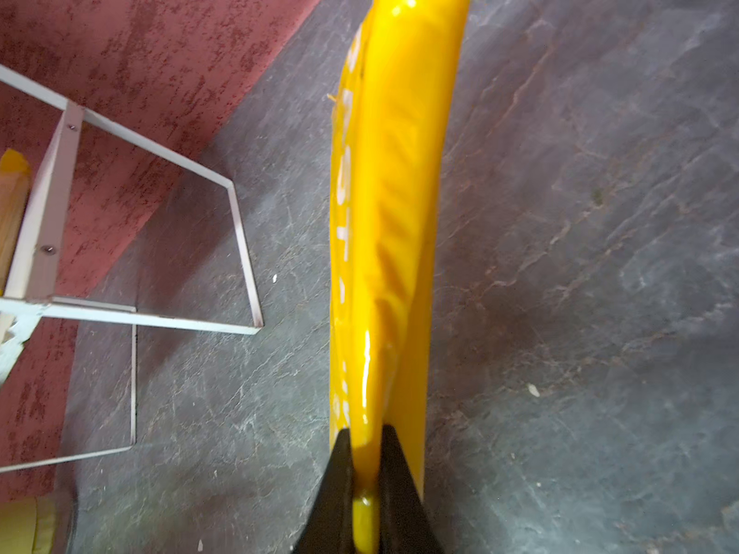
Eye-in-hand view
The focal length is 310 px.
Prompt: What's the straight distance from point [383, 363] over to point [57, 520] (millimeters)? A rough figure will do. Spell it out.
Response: Six hundred eighty-one millimetres

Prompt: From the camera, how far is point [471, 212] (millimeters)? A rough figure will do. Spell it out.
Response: One hundred ninety-nine millimetres

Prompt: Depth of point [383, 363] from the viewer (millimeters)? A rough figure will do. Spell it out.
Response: Seventy millimetres

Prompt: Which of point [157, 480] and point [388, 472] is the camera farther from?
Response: Point [157, 480]

